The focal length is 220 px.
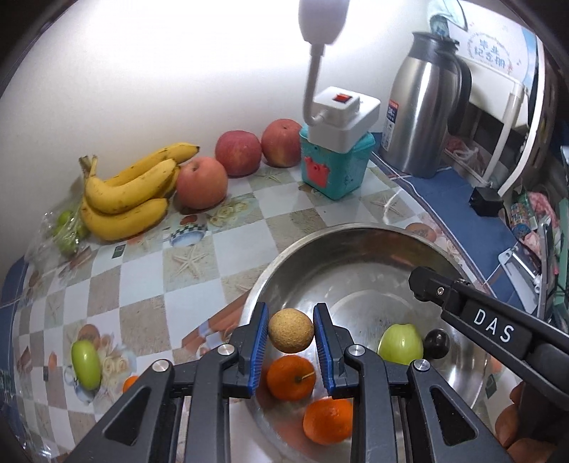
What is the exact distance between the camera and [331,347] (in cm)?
7.9

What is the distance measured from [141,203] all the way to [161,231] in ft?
0.170

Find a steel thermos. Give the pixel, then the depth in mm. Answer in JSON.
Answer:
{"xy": [423, 107], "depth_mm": 247}

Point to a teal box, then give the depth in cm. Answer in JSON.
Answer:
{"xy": [334, 167], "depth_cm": 24.4}

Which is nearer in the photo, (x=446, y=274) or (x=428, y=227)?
(x=446, y=274)

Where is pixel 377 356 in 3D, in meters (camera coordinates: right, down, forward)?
(0.034, 0.040, 0.071)

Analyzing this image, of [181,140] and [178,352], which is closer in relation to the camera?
[178,352]

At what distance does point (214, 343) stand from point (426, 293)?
0.592 feet

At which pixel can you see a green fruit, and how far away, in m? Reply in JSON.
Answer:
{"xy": [401, 344], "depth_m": 0.140}

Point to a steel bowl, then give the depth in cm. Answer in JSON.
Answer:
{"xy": [356, 246], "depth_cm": 21.8}

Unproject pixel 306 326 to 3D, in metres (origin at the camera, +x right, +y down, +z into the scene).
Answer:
(0.010, 0.040, 0.111)

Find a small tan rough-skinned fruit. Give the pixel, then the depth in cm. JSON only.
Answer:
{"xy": [291, 330], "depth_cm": 10.7}

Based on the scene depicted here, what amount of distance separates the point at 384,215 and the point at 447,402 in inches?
10.10

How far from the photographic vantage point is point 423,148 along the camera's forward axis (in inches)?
11.71

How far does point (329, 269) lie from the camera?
0.215m

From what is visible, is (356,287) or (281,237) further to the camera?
(281,237)

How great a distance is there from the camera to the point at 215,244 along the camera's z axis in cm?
24.4

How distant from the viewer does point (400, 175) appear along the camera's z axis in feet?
1.088

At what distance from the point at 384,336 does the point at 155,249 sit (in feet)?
0.883

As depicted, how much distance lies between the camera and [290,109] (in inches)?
13.65

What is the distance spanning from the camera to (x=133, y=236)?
0.843 feet

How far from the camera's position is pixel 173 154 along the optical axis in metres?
0.267
